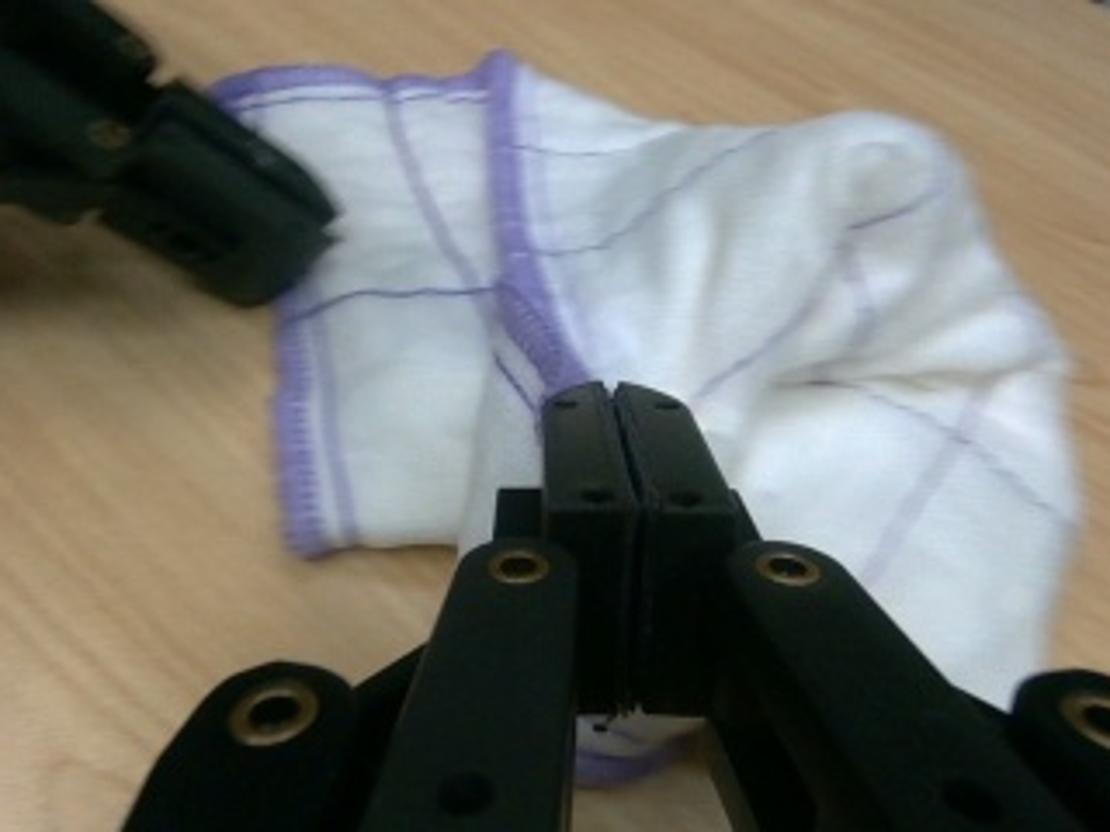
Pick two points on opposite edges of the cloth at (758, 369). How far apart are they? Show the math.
Real size ≈ 14.8 cm
Opposite edges: (312, 275), (1065, 435)
Apparent size = sqrt((1065 - 312)^2 + (435 - 275)^2) = 770 px
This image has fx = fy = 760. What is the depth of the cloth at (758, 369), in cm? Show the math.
Depth = focal length * real size / apparent size = 760 * 14.8 / 770 = 14.6 cm
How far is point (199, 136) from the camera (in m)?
0.14
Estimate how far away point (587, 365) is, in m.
0.13
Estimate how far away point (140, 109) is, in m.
0.14
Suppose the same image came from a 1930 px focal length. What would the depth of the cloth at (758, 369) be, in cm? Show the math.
Depth = focal length * real size / apparent size = 1930 * 14.8 / 770 = 37.1 cm
